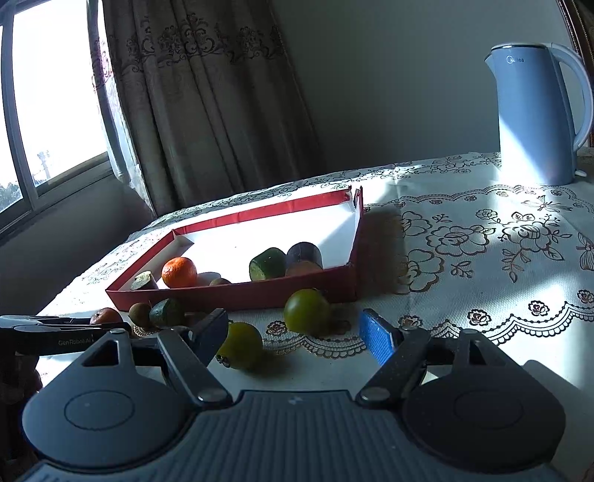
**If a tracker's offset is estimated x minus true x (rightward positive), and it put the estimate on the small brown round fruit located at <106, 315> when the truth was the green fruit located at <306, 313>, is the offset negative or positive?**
negative

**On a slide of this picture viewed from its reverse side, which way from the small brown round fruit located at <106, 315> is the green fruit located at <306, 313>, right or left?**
left

